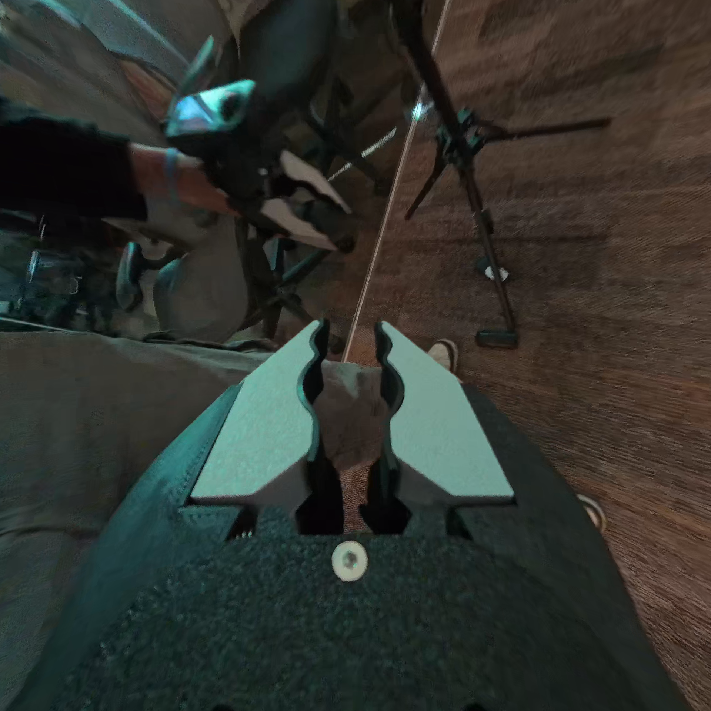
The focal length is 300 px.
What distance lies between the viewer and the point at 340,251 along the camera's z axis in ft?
4.074

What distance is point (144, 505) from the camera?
62mm

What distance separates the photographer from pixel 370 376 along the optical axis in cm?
49.0

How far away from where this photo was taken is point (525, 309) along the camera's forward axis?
2.576 feet

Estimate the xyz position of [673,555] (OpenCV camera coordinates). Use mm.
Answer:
(591, 372, 555)

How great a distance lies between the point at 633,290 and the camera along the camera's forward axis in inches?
26.03

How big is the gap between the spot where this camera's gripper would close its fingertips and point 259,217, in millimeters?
235

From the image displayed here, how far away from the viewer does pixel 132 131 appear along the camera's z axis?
0.807 meters

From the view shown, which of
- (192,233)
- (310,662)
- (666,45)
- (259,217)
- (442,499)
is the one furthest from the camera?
(192,233)

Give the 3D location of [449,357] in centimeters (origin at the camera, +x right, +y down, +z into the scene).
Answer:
(26.6, 0.7, 84.9)

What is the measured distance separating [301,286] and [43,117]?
42.30 inches

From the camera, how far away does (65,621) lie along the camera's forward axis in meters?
0.047

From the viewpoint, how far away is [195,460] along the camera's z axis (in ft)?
0.232

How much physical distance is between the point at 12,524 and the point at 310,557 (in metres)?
0.224

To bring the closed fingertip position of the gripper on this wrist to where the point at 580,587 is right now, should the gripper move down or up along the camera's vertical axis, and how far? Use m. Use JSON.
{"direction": "down", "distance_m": 0.054}

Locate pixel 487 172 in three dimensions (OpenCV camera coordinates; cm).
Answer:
(40.6, -56.3, 91.9)

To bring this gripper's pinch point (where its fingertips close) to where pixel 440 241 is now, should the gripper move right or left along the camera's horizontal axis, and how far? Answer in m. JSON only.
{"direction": "right", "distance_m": 0.279}

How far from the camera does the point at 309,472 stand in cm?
7.0

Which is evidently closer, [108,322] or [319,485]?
[319,485]

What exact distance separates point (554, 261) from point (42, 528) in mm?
970

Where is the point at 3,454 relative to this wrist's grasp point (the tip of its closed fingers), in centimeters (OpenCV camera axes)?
(-20.8, 7.4, 2.4)

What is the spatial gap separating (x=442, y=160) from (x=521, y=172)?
33.6 cm

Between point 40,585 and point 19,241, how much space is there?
3761 millimetres

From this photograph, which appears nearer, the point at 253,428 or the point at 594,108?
the point at 253,428

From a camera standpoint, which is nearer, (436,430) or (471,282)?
(436,430)

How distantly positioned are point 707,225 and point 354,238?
0.961 meters

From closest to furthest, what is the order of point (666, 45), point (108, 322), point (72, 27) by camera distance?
point (72, 27) < point (666, 45) < point (108, 322)
